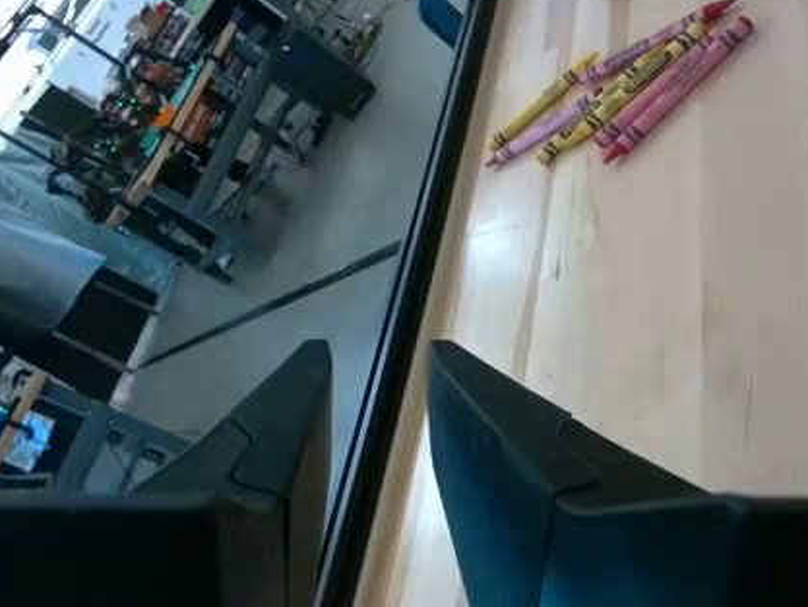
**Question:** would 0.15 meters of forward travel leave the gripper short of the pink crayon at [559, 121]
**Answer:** yes

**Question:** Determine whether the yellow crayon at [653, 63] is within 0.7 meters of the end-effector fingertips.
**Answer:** yes

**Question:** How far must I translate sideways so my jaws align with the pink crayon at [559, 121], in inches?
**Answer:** right by 5.4 inches

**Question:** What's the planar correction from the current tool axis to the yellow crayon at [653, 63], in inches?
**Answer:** right by 6.7 inches, up by 1.6 inches

